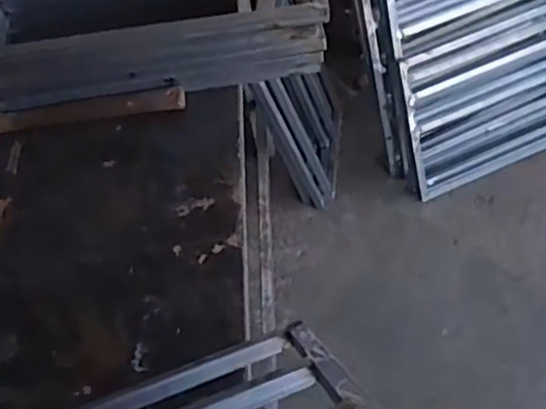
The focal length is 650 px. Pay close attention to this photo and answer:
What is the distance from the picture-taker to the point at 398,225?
5.386 ft

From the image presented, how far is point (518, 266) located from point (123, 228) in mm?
1108

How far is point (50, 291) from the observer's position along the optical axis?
29.95 inches

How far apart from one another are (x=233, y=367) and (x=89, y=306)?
0.192 metres

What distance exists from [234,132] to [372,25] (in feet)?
2.316

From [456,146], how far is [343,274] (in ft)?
1.479

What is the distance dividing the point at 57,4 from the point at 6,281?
47.5 cm

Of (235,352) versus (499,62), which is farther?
(499,62)

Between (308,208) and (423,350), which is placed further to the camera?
(308,208)

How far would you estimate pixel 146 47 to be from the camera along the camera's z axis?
876 millimetres

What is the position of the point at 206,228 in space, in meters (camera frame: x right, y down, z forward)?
(-0.082, 0.030, 0.799)

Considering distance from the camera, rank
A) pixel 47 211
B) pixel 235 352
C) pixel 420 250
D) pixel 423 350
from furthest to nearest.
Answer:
pixel 420 250, pixel 423 350, pixel 47 211, pixel 235 352

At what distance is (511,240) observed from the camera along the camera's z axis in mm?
1604

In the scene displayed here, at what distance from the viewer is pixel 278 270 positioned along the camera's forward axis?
1.595m

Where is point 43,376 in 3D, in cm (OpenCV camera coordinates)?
(-24.8, 18.7, 70.2)

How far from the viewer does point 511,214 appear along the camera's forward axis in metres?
1.637

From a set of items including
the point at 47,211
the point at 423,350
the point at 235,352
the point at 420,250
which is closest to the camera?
the point at 235,352

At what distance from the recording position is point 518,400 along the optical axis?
1392 mm

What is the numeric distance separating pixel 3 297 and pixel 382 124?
1.098m

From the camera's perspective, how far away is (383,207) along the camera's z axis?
1665 mm

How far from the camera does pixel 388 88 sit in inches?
61.43

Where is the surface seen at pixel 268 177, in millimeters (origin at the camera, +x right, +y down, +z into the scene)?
(-10, -61, 1498)

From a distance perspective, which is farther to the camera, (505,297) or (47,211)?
(505,297)
